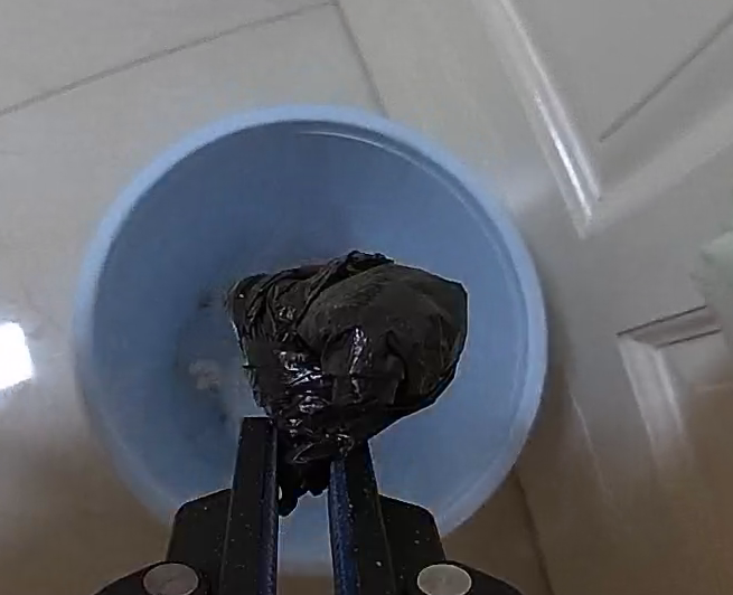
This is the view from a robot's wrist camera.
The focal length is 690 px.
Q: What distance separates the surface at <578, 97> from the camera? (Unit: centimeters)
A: 33.3 centimeters
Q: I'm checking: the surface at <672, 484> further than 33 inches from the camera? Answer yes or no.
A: no
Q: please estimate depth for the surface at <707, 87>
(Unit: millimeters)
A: 236 millimeters
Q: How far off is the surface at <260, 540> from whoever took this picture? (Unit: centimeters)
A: 8.8 centimeters
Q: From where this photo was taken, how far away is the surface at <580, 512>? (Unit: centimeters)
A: 45.3 centimeters
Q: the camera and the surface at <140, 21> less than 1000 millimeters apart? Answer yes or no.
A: yes
